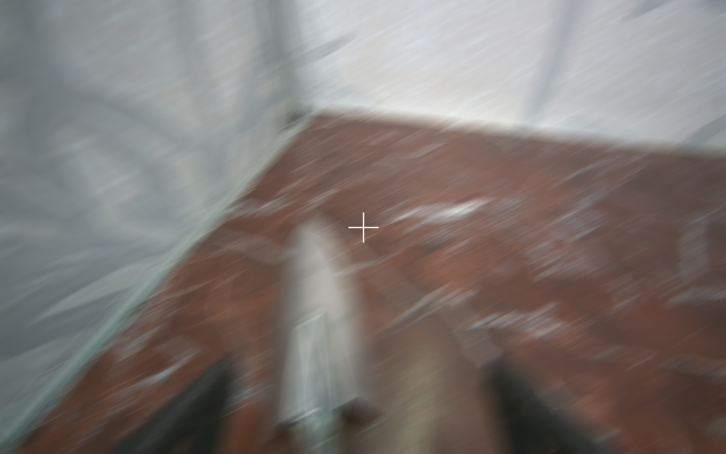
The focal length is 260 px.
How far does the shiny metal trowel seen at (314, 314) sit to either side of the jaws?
Left by 2.9cm

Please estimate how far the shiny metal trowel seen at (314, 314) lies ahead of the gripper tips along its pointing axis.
Approx. 6.2cm

